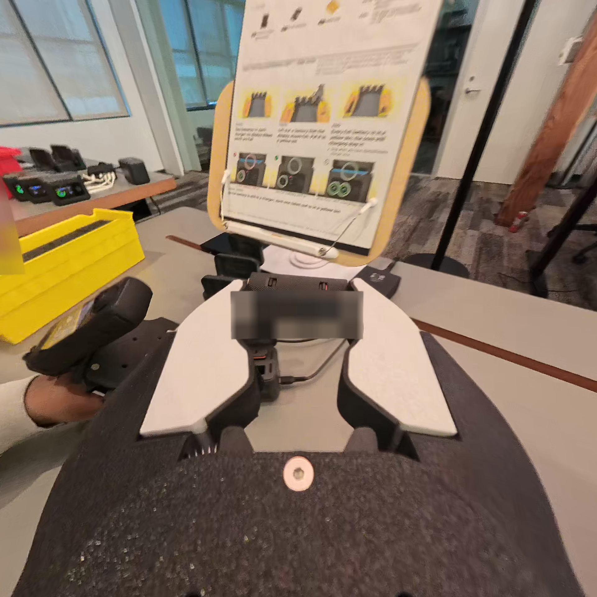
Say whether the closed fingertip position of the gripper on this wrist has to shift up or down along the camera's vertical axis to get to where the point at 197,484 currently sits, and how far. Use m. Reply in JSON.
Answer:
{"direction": "down", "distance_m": 0.044}

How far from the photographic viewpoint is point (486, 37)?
249.8 cm

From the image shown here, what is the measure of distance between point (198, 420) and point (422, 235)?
7.595ft

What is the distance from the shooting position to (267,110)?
1.240ft

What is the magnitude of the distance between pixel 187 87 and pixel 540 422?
5.321 m

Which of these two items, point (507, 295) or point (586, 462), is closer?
point (586, 462)

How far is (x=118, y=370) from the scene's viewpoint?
0.226 metres

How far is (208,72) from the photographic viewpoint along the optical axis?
405.5cm

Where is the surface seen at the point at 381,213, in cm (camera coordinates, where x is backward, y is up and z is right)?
(-32.3, 10.9, 10.7)

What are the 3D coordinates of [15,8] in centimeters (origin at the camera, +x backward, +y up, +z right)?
(-243.5, 281.9, -275.6)

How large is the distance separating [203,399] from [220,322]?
33 millimetres

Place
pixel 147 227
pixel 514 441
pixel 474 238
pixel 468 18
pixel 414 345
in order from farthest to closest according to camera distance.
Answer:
pixel 468 18
pixel 474 238
pixel 147 227
pixel 414 345
pixel 514 441

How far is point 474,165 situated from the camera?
1168 millimetres

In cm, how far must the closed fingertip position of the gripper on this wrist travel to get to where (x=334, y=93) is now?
32.0

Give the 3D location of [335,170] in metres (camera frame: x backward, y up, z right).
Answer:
(-0.343, 0.176, 0.051)

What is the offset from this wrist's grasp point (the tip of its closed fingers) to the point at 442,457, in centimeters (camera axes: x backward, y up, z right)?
(8.8, -4.4, 3.2)

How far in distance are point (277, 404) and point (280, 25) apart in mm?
508

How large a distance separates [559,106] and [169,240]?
2.509m

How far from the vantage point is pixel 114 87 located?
322.4 centimetres

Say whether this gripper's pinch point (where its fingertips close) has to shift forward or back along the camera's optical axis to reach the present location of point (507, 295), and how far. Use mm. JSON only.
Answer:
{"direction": "forward", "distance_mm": 285}

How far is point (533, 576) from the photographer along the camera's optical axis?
38 mm

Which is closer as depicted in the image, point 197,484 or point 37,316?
point 197,484

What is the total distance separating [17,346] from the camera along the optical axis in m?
0.380

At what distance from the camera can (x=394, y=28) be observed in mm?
285

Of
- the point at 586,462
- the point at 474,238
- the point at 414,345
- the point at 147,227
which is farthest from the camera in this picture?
the point at 474,238

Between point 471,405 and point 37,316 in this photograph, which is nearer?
point 471,405

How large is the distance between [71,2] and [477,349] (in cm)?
486.7
